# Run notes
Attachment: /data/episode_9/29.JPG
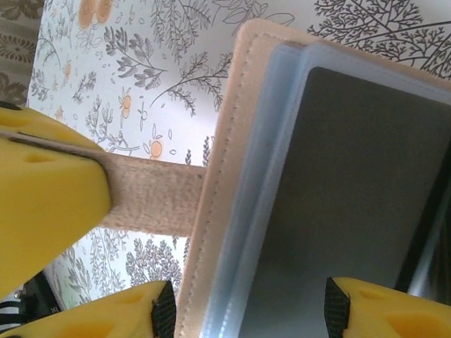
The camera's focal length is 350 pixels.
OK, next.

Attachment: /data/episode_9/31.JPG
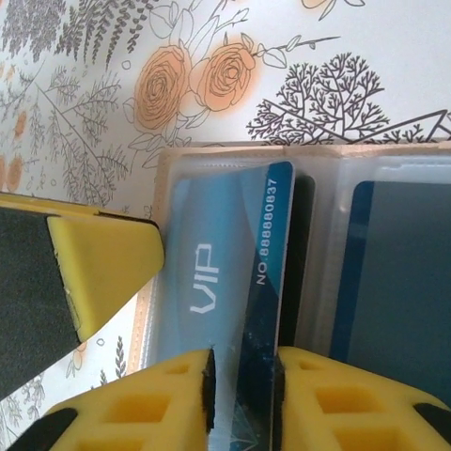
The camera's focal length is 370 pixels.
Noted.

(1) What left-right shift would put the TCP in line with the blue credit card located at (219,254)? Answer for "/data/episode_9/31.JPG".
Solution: Left by 0.7 centimetres.
